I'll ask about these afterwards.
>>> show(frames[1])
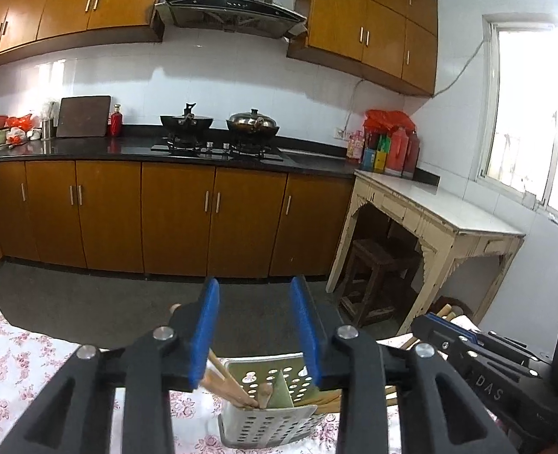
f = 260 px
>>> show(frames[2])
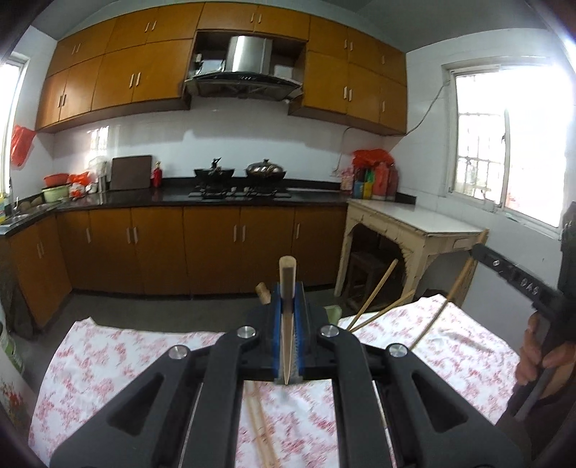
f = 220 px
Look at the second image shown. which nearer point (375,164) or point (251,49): point (251,49)
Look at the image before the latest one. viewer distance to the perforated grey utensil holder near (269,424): 0.7 feet
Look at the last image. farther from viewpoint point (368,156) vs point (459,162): point (368,156)
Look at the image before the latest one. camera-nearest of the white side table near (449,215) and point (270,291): the white side table near (449,215)
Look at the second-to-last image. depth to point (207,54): 4.8 feet
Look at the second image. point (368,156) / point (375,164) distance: 0.4 feet
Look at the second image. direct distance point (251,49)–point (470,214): 7.0 feet
